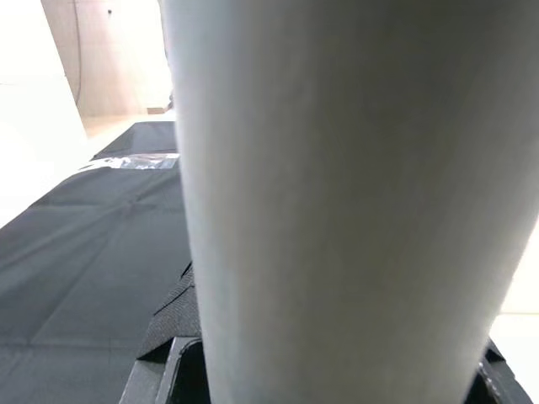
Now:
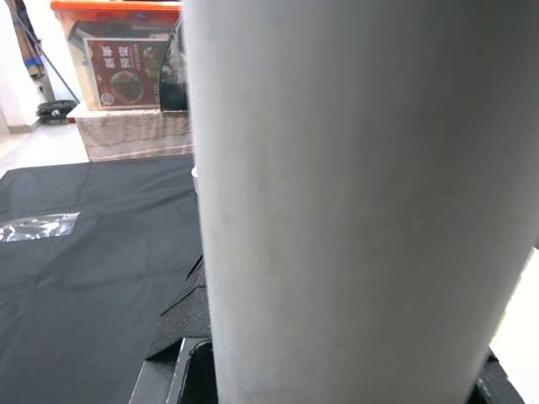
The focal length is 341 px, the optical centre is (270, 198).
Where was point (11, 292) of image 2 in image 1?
[119, 202]
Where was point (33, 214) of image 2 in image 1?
[146, 152]
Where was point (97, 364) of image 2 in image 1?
[170, 263]
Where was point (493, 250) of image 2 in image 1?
out of view
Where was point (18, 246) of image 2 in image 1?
[131, 172]
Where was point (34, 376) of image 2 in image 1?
[123, 261]
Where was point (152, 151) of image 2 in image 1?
hidden
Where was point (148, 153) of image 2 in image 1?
hidden
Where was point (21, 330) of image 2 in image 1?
[120, 228]
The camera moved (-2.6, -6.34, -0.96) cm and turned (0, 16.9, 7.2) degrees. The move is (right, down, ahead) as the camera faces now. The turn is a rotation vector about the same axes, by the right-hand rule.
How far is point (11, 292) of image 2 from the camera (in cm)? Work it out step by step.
Match in image 1: (119, 202)
Lens distortion: small
With the camera's turn undone = (119, 202) rotated by (0, -16.9, -7.2) degrees = (-22, 233)
Disparity in y = 233 − 292 = -59 px
Pixels from centre = 233 − 198 = 35 px
Depth = (focal length × move down − pixels from centre × move ahead) / disparity = (341 × (-6.34) − 35 × (-0.96)) / (-59) = (-2161.94 − (-33.6)) / (-59) = -2128.34 / (-59) = 36.1 cm
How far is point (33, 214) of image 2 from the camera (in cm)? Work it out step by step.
Match in image 1: (146, 152)
Lens distortion: small
With the camera's turn undone = (146, 152) rotated by (0, -16.9, -7.2) degrees = (8, 170)
Disparity in y = 170 − 214 = -44 px
Pixels from centre = 170 − 198 = -28 px
Depth = (focal length × move down − pixels from centre × move ahead) / disparity = (341 × (-6.34) − (-28) × (-0.96)) / (-44) = (-2161.94 − 26.88) / (-44) = -2188.82 / (-44) = 49.7 cm
